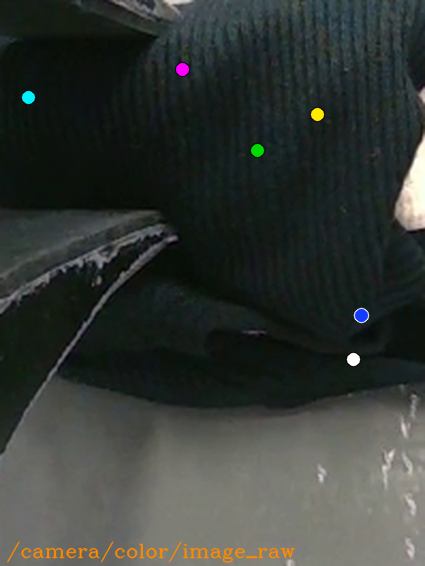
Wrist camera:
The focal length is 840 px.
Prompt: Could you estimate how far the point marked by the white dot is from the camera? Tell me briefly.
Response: Approximately 140 millimetres.

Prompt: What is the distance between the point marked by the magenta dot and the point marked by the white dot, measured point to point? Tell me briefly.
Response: Just about 55 millimetres.

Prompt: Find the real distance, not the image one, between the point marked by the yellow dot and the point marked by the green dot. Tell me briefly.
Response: Close to 10 millimetres.

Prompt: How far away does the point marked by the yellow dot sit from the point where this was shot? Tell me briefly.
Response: I'd say 118 millimetres.

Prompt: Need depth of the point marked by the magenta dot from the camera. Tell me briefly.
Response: About 122 millimetres from the camera.

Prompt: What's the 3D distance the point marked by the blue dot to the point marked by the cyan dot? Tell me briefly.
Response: Looks like 61 millimetres.

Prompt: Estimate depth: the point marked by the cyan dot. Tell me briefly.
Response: Close to 128 millimetres.

